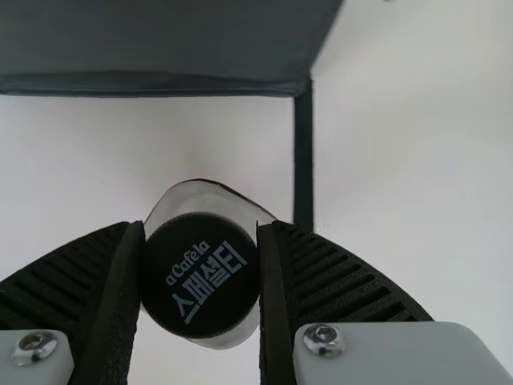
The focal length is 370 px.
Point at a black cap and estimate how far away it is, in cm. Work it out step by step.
Position in the image: (199, 268)
Edge pixels: (194, 212), (202, 338)
Span in pixels = √((202 - 194)² + (338 - 212)²) = 126 px
Actual span ≈ 3.7 cm
Depth = focal length · actual span / span in pixels = 370 · 3.7 / 126 = 10.9 cm
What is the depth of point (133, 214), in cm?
32.4
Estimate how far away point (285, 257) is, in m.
0.097
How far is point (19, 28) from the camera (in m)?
0.243
